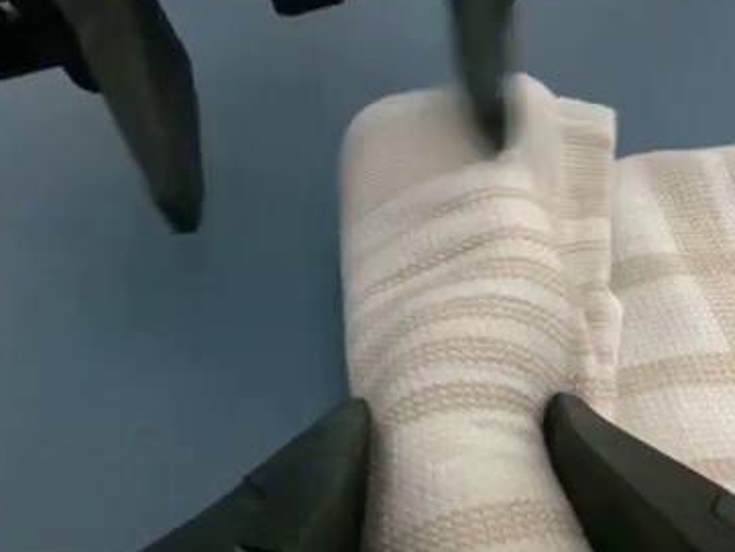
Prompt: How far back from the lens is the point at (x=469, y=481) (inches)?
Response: 3.5 inches

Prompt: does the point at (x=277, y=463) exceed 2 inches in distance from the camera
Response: yep

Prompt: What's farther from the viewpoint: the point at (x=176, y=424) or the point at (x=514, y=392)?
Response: the point at (x=176, y=424)

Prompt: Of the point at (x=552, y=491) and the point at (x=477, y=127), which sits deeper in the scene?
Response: the point at (x=477, y=127)

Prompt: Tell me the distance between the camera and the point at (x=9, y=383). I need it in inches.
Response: 5.4 inches

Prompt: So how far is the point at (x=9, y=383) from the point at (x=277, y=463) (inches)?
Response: 3.4 inches

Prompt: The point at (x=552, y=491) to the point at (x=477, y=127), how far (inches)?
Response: 3.2 inches

